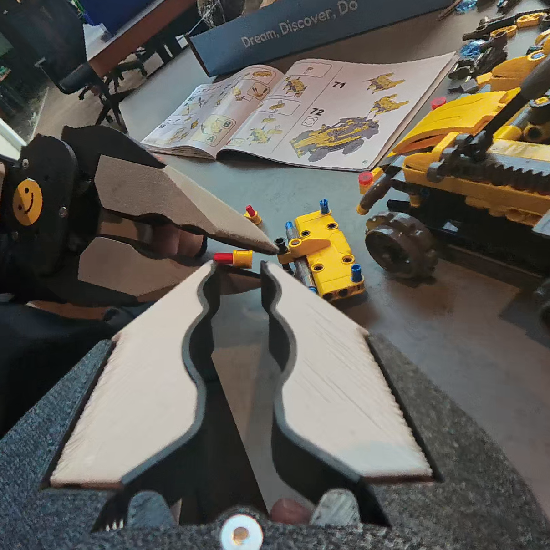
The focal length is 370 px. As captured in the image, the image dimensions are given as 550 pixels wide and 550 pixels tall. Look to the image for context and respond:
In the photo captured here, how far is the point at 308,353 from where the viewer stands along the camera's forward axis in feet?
0.297

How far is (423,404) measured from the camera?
7.9 centimetres

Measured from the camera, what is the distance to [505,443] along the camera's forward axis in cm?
13.8

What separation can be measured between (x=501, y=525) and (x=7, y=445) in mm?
85

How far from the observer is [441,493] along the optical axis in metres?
0.061

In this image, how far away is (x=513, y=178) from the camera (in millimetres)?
148

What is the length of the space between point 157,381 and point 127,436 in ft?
0.048

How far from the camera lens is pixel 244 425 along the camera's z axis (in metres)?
0.184

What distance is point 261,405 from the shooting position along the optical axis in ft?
0.617

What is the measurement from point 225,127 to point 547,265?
1.080 feet

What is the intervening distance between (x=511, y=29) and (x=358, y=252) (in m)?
0.209

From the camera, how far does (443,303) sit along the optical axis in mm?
183

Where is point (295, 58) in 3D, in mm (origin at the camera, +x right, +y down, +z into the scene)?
(20, -248, 453)

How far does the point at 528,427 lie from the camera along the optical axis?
0.455 feet

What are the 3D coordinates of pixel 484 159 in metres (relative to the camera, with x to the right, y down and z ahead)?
(0.079, -0.043, 0.153)

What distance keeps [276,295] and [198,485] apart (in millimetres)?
119

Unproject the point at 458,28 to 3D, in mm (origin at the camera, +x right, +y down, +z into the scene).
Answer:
(148, -200, 334)
